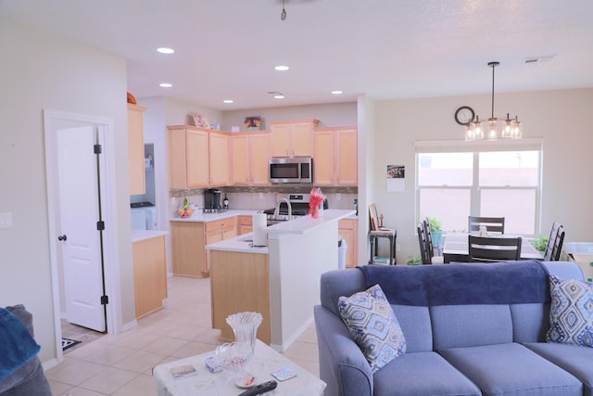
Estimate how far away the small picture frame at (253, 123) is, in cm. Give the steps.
Edges: (243, 123), (261, 123)
Real size ≈ 31.7 cm
Size in the image = 261 - 243 = 18 px
Focal length ≈ 390 px
Depth = focal length × real size / size in the image = 390 × 31.7 / 18 = 686.8 cm
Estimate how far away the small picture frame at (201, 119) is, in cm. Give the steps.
Edges: (190, 113), (209, 128)
Real size ≈ 40.3 cm
Size in the image = √((209 - 190)² + (128 - 113)²) = 24 px
Depth = focal length × real size / size in the image = 390 × 40.3 / 24 = 654.9 cm
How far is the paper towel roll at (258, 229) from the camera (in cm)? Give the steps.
Edges: (259, 212), (260, 246)
Real size ≈ 31.9 cm
Size in the image = √((260 - 259)² + (246 - 212)²) = 34 px
Depth = focal length × real size / size in the image = 390 × 31.9 / 34 = 365.9 cm
